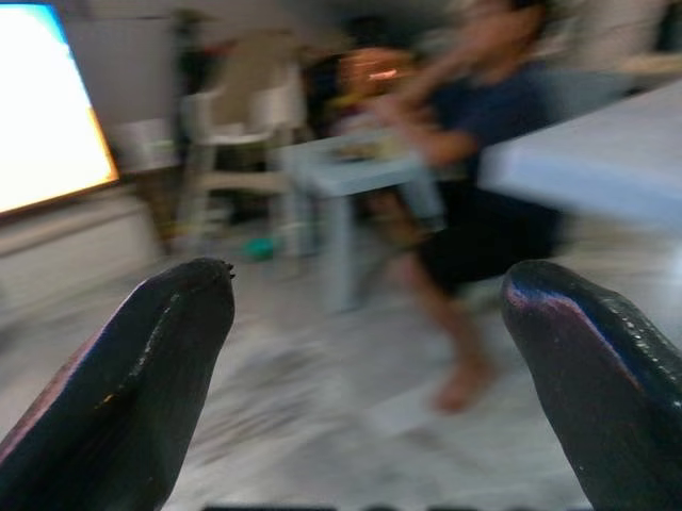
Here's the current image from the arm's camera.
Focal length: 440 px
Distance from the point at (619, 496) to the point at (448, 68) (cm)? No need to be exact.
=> approximately 107 centimetres
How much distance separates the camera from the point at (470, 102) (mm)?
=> approximately 1019 millimetres
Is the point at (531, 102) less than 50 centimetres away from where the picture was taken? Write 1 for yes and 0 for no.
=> 0
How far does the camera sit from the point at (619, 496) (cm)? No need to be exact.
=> approximately 7 centimetres
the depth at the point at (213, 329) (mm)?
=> approximately 89 millimetres
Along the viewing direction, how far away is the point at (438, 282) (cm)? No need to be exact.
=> approximately 95 centimetres
